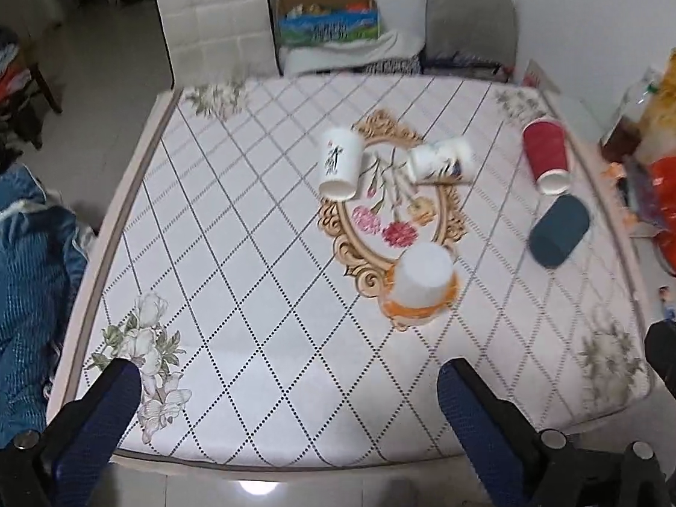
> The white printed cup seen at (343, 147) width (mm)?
58 millimetres
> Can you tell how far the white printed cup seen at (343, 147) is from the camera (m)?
0.496 metres from the camera.
